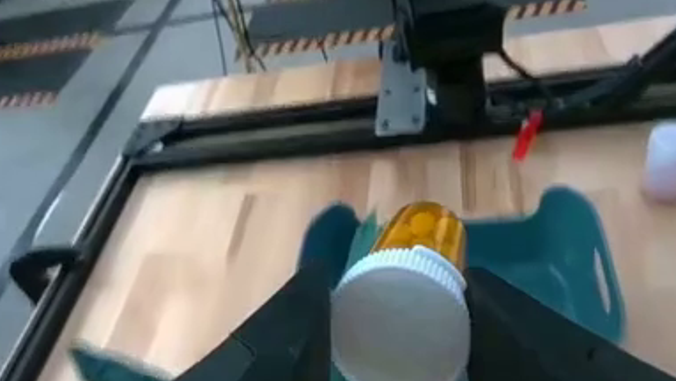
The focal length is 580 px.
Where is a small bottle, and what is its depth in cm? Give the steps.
Position in the image: (669, 158)
Endpoints: (663, 203), (675, 122)
Span in pixels = sqrt((675 - 663)**2 + (203 - 122)**2) = 82 px
Real span ~ 6.5 cm
Depth = focal length * real span / span in pixels = 580 * 6.5 / 82 = 46.0 cm
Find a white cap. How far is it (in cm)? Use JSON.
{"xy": [399, 307], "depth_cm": 9.7}
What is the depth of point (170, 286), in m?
0.518
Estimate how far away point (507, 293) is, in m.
0.092
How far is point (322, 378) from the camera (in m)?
0.089
